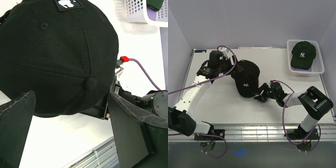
Q1. How far are the tips of the gripper jaws from the red plug at (124,58), in centimetres?
A1. 27.4 cm

